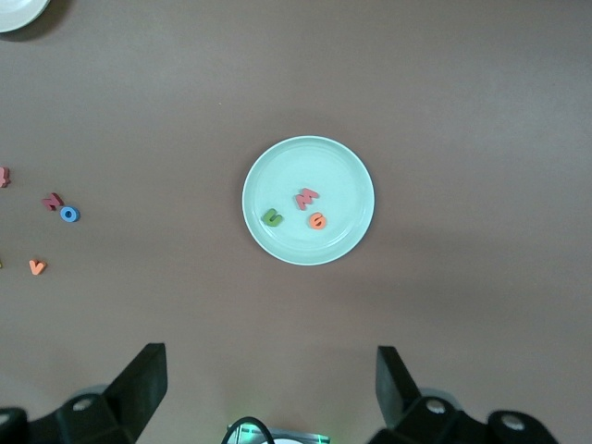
fingers to the plate at x=315, y=164 forward along the gripper's axis (centimeters) ... 39
Aim at the plate at x=315, y=164 image vertical direction ... up
the plate at x=315, y=164 left-right offset relative to the gripper (centimeters; use signs: + is right) ... +4
